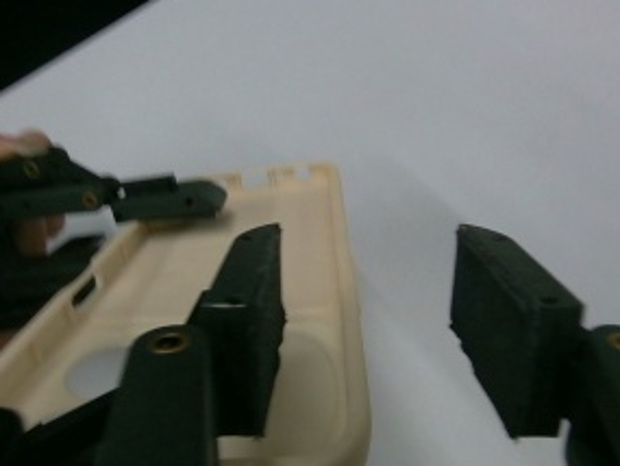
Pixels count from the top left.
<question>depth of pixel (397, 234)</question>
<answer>~26.7 centimetres</answer>
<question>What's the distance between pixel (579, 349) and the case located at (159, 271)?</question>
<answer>~16.1 centimetres</answer>
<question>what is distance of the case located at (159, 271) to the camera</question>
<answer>~19.4 centimetres</answer>
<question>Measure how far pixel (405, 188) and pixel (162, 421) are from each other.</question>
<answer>~24.2 centimetres</answer>
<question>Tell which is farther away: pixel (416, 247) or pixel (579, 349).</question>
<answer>Pixel (416, 247)</answer>
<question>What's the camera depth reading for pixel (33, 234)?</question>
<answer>~20.5 centimetres</answer>
